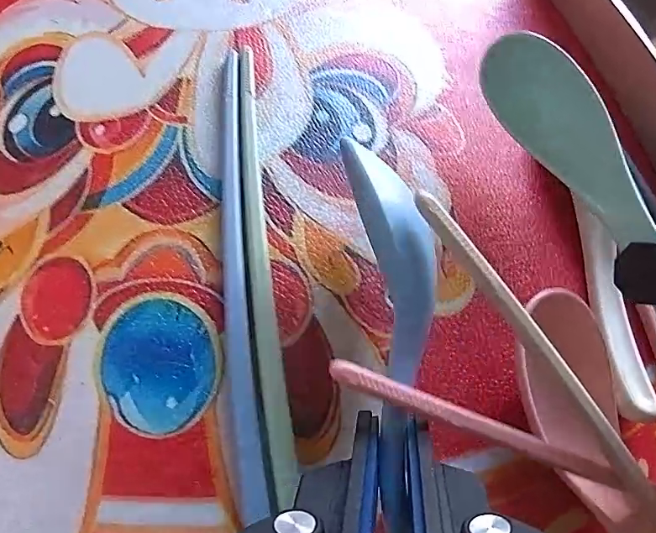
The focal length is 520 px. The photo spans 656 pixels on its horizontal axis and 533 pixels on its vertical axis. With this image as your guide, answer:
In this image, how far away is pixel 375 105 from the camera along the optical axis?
0.197 metres

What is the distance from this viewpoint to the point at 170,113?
17.7 cm

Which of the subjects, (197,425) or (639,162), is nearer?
(197,425)

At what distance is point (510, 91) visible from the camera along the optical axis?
16.0 centimetres

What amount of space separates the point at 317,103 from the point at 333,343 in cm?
9.5

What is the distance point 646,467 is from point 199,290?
0.161 meters

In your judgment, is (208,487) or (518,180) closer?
(208,487)

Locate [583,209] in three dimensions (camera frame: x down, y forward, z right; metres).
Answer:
(-0.023, 0.181, 0.097)

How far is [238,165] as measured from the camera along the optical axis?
16.7 centimetres

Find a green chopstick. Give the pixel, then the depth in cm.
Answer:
(259,259), 15.1 cm

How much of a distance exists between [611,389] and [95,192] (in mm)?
179

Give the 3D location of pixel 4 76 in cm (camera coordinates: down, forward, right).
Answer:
(-7.9, 17.3, -13.5)

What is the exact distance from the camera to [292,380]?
142 millimetres

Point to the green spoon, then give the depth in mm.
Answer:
[553, 113], 152 mm

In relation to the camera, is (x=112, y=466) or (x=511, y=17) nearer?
(x=112, y=466)

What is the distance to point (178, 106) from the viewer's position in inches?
7.06

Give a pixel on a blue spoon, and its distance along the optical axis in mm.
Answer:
(394, 256), 127 mm

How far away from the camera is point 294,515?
0.261 feet

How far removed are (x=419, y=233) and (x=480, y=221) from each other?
6.0cm

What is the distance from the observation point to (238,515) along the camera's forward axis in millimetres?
122
